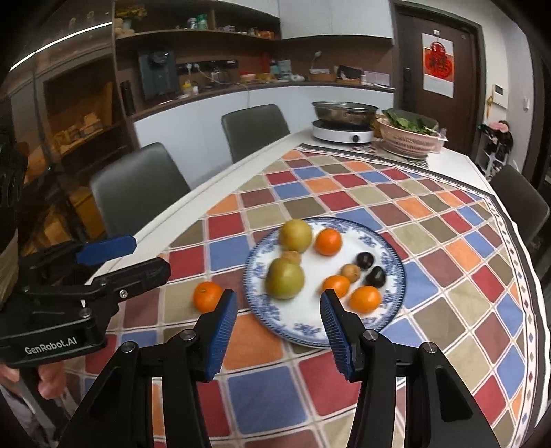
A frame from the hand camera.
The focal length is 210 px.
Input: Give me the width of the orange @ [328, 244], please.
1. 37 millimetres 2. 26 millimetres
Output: 1
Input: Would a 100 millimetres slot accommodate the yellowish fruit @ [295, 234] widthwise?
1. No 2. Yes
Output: 2
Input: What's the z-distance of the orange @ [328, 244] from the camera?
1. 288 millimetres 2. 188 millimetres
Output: 1
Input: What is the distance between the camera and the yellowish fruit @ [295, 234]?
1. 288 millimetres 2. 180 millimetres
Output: 1
